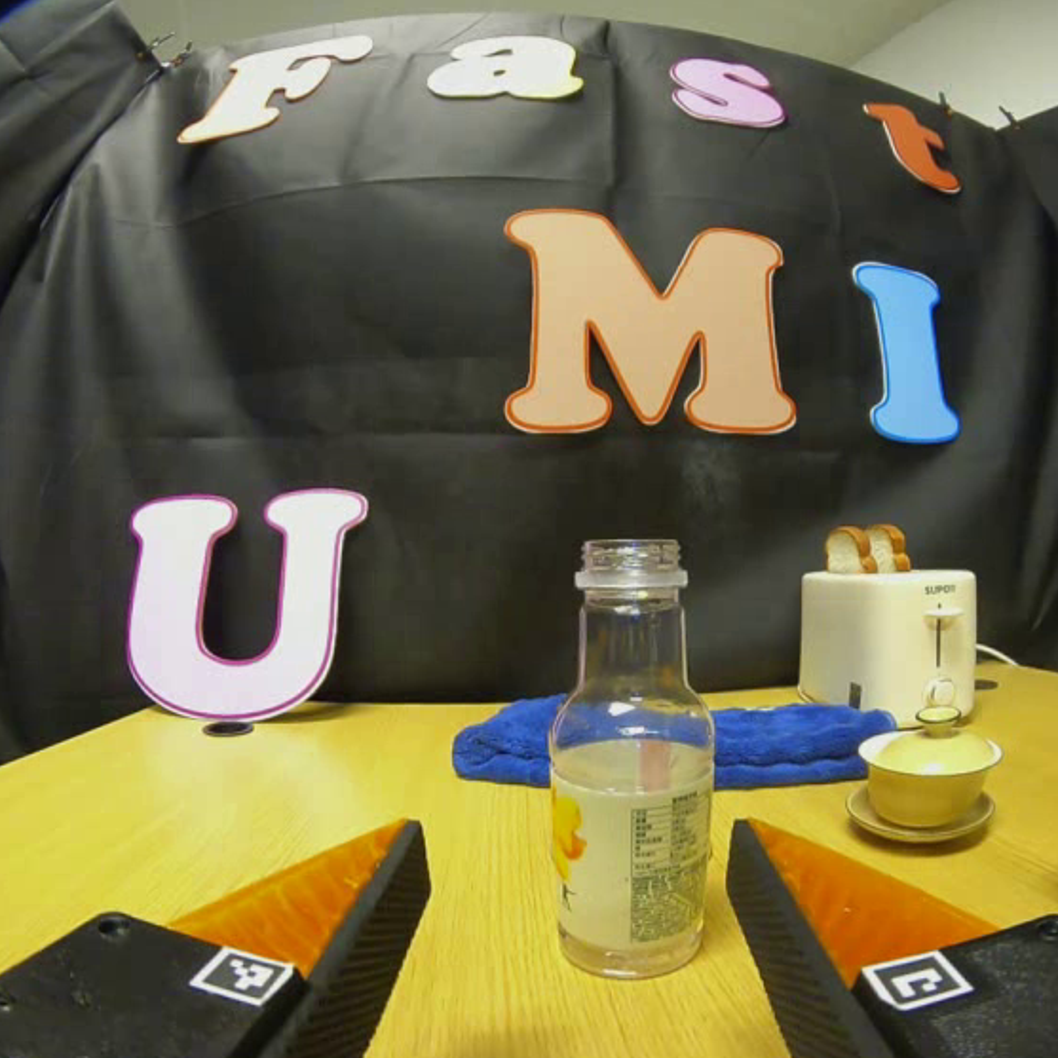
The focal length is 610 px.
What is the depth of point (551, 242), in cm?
64.4
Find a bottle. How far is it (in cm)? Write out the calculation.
Pixel: (633, 722)
Endpoints: (549, 758), (713, 758)
Size in the image = 713 - 549 = 164 px
Physical size ≈ 5.4 cm
Depth = focal length * physical size / size in the image = 610 * 5.4 / 164 = 20.1 cm
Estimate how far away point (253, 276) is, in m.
0.603
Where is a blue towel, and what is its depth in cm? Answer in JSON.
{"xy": [785, 747], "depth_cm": 39.6}
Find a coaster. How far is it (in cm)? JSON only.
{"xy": [861, 804], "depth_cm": 31.2}
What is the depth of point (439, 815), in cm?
35.6
